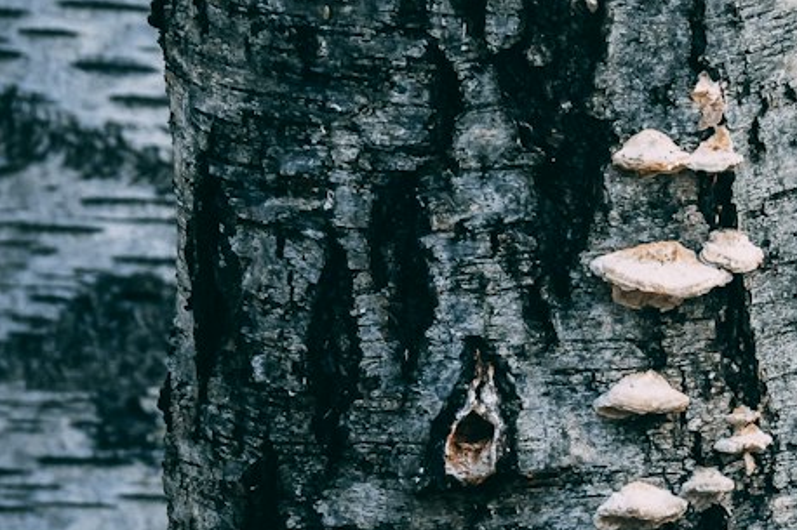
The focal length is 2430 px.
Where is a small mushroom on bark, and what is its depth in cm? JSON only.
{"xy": [658, 275], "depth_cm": 74.7}
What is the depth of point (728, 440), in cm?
76.5
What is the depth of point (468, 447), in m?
0.751
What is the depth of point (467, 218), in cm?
74.8
